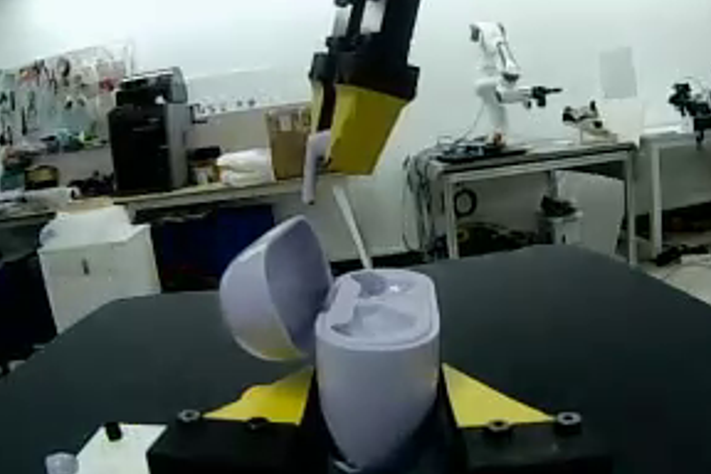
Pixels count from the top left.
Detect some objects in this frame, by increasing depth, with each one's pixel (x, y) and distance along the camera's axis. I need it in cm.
white cabinet: [80, 280]; 191.6 cm
cardboard box: [290, 127]; 244.6 cm

